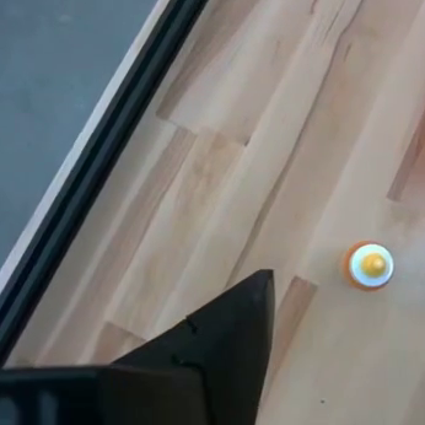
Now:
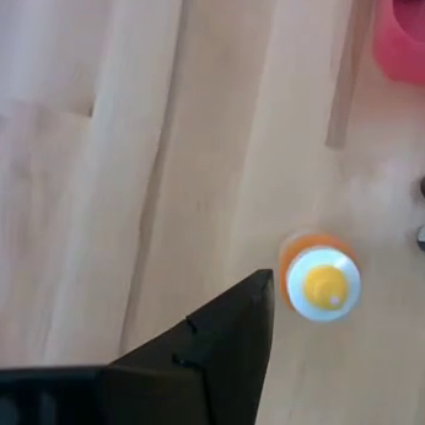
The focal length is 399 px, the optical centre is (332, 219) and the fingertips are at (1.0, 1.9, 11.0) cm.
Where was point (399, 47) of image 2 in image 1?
out of view
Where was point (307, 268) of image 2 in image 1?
[365, 254]
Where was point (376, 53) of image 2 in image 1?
out of view
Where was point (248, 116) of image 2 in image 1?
[341, 167]
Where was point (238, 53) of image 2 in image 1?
[345, 127]
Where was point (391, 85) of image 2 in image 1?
out of view
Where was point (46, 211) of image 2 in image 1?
[203, 197]
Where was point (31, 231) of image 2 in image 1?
[191, 207]
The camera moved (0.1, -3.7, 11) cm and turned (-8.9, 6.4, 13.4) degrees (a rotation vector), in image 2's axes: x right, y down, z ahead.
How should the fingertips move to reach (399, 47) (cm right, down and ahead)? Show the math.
Match in image 1: out of view, so can't triangulate
Depth ≈ 22.9 cm
Right of the camera = (x - centre x) * depth / focal length = (399 - 332) * 22.9 / 399 = 3.8 cm
Down from the camera = (y - centre y) * depth / focal length = (47 - 219) * 22.9 / 399 = -9.9 cm
Offset = (right, down, depth) - fingertips = (3.8, -9.9, 22.9) - (1.0, 1.9, 11.0) = (2.8, -11.8, 11.9) cm
Would the fingertips close on that exact spot? no
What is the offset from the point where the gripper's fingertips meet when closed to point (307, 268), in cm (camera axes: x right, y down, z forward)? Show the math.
Match in image 1: (365, 254)
Lens distortion: small
Without the rotation = (365, 254) rotated by (8.9, -6.4, -13.4) degrees = (321, 189)
Disparity in y = 189 - 268 = -79 px
Pixels from centre = 189 - 219 = -30 px
Depth = (focal length * move down - pixels from centre * move ahead) / disparity = (399 * (-3.7) - (-30) * 11) / (-79) = (-1476.3 - (-330)) / (-79) = -1146.3 / (-79) = 14.5 cm
Right of the camera = (x - centre x) * depth / focal length = (307 - 332) * 14.5 / 399 = -0.9 cm
Down from the camera = (y - centre y) * depth / focal length = (268 - 219) * 14.5 / 399 = 1.8 cm
Offset = (right, down, depth) - fingertips = (-0.9, 1.8, 14.5) - (1.0, 1.9, 11.0) = (-1.9, -0.1, 3.5) cm
Would the fingertips close on that exact spot? no
